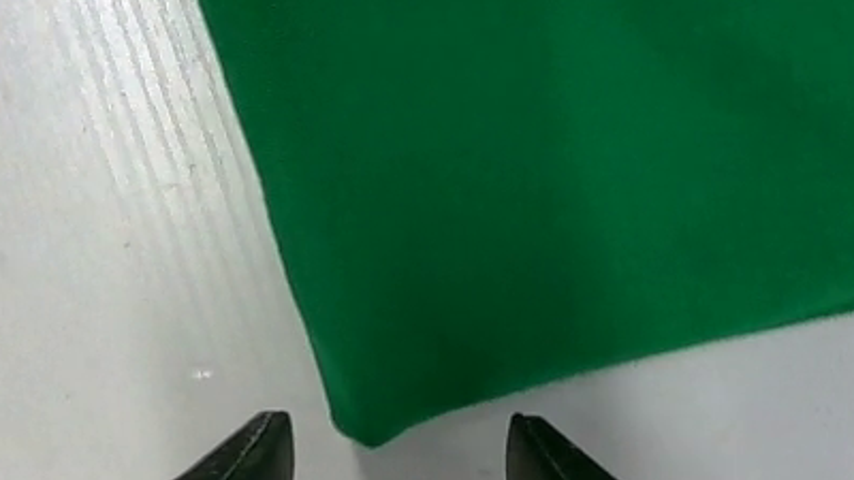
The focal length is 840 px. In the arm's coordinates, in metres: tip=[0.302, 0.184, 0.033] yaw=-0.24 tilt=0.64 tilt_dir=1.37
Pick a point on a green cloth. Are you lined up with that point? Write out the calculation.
Green cloth: pixel (605, 84)
Spot straight below the gripper: (402, 388)
Error right in the image: about 0.039 m
Error up in the image: about 0.061 m
Image right, in the arm's axes = (cos(yaw), sin(yaw)) = (cos(-0.24), sin(-0.24)) = (0.971, -0.238)
Image up, in the arm's axes = (-sin(yaw), cos(yaw)) = (0.238, 0.971)
Move = error right * image right + error up * image up = 0.039 * (0.971, -0.238) + 0.061 * (0.238, 0.971) = (0.052, 0.050) m
Target = tip + move = (0.302, 0.184) + (0.052, 0.050) = (0.354, 0.234) m
Distance to move = sqrt(0.052^2 + 0.050^2) = 0.072 m
Lined up (within 0.02 m)? 0.072 >= 0.02, so no
